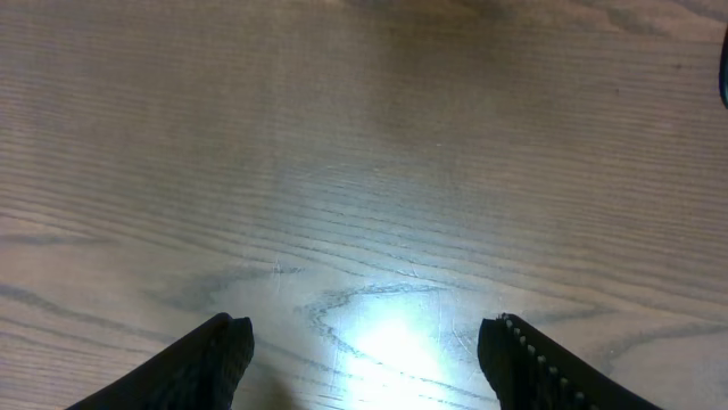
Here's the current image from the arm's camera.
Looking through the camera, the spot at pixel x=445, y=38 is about 23.6 cm away.
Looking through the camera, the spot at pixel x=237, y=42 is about 24.5 cm away.
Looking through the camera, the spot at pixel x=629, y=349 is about 25.6 cm away.
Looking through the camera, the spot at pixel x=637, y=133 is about 23.6 cm away.
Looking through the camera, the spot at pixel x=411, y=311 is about 26.4 cm away.
